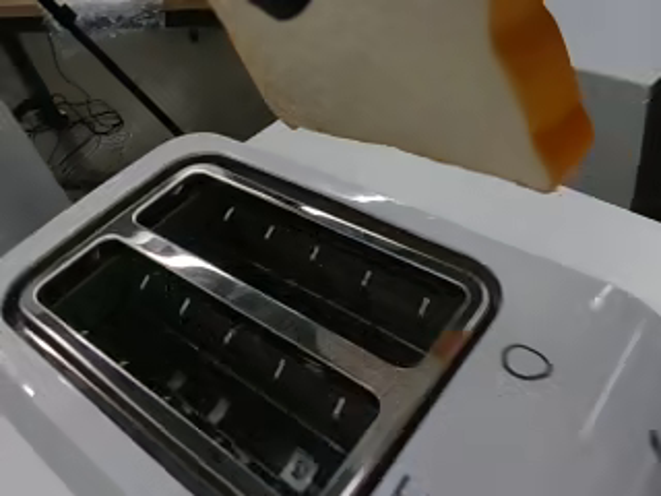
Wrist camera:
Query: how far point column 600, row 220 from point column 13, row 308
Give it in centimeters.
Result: Around 40 cm.
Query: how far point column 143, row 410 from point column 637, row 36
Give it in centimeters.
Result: Around 136 cm.
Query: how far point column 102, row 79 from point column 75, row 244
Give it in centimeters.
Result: Around 183 cm.
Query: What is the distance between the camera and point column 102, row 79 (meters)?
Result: It's roughly 1.92 m from the lens.
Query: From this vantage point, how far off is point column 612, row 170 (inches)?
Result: About 51 in from the camera.
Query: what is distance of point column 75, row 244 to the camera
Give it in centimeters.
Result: Roughly 26 cm.
